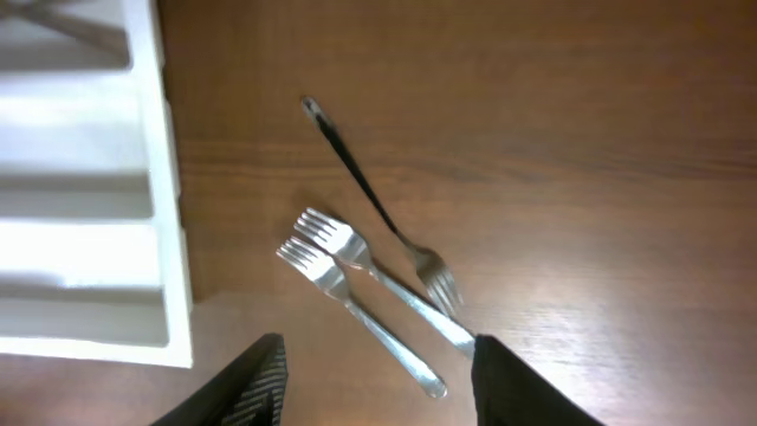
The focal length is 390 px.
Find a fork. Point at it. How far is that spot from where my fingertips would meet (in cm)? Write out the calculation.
Where the fingertips would meet: pixel (374, 352), depth ≈ 9.5 cm
Fork: pixel (303, 256), depth ≈ 32.4 cm
Forward = object depth − fingertip depth = 32.4 − 9.5 = 22.9 cm
Right of the fingertips ≈ -6.0 cm
Down from the fingertips ≈ 0.3 cm
Total distance = √(forward² + right² + down²) = √(22.9² + (-6.0)² + 0.3²) = 23.7 cm
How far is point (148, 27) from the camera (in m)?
0.250
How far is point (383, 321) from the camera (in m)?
0.329
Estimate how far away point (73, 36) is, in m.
0.303
